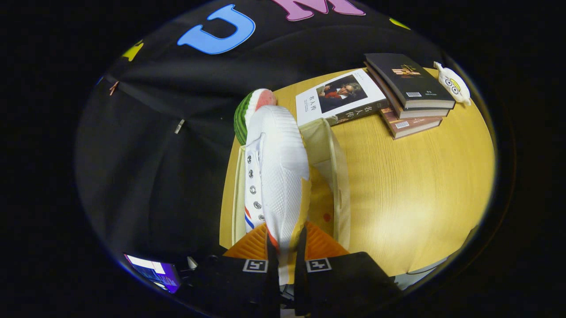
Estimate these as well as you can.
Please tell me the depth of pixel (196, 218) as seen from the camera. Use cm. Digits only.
78.1
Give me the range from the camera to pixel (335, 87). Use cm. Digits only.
37.2
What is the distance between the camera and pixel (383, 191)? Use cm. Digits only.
27.8
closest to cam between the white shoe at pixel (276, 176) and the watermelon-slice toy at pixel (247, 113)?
white shoe
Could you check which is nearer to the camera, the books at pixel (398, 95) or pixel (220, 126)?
books at pixel (398, 95)
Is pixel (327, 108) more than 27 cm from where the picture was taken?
yes
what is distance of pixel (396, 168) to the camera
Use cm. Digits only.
27.3
